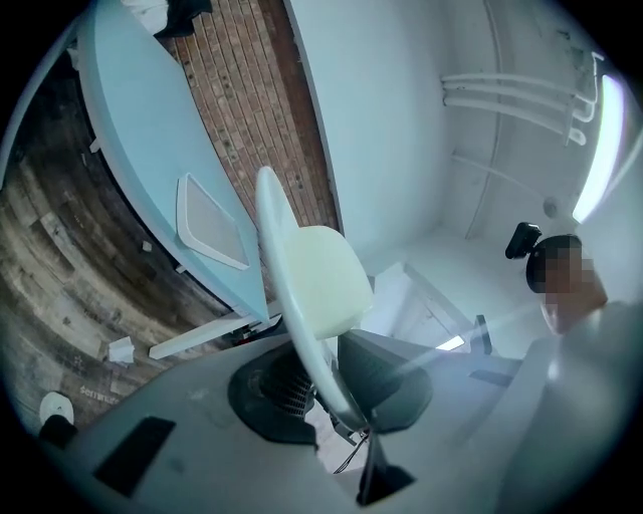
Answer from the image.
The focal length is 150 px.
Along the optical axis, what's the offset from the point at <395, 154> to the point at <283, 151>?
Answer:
-0.17 m
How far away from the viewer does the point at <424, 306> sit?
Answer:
2.82 m
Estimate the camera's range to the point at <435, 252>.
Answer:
1.69 m
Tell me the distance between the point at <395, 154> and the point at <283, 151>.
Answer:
0.88 m
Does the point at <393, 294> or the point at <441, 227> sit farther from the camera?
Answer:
the point at <393, 294>
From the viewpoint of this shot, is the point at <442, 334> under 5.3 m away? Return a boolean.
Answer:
true
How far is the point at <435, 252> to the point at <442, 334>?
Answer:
2.20 m
